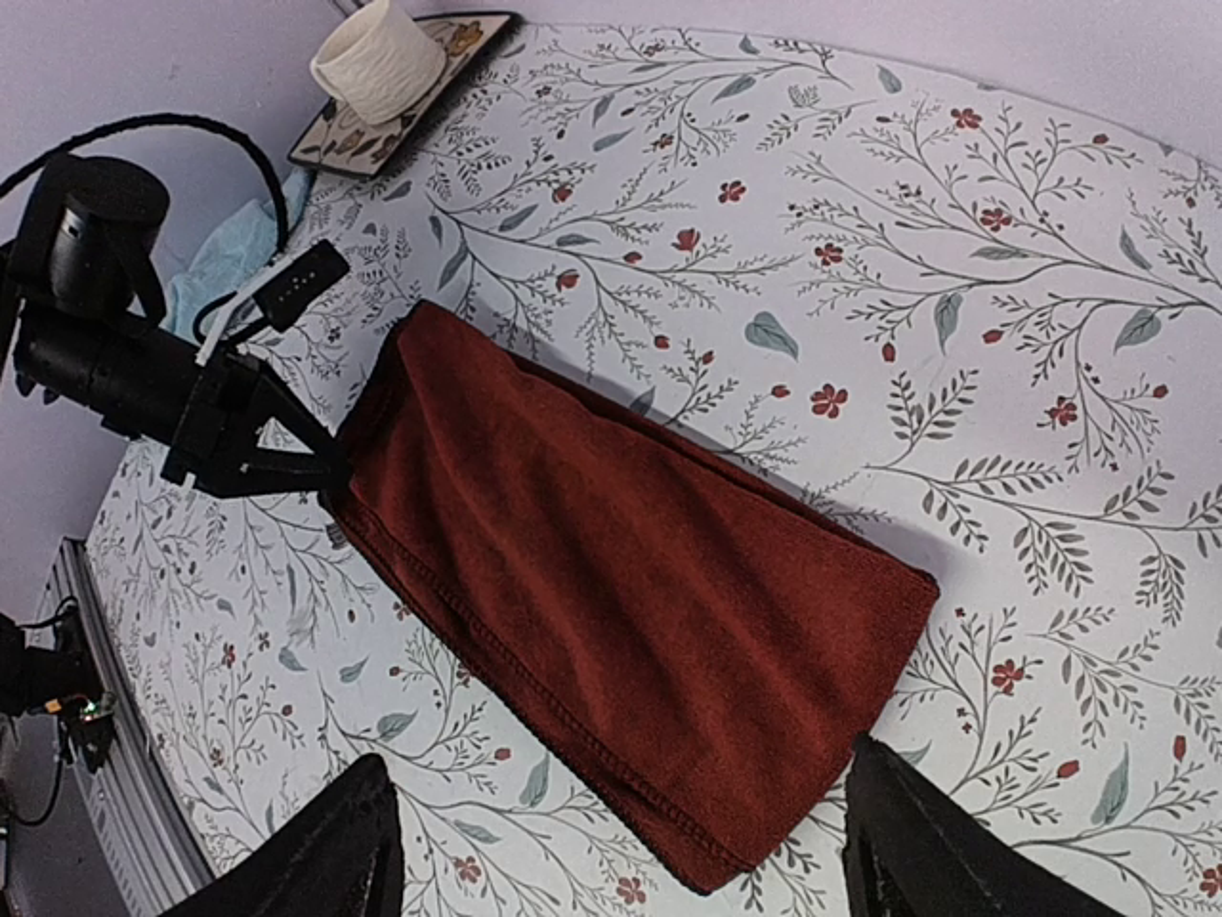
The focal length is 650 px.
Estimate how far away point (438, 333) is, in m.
0.375
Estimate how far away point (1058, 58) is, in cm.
24.9
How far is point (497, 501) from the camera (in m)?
0.321
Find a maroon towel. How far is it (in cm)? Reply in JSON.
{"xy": [694, 635], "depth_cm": 26.2}
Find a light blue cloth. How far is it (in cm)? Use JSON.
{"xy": [239, 247], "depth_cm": 54.9}
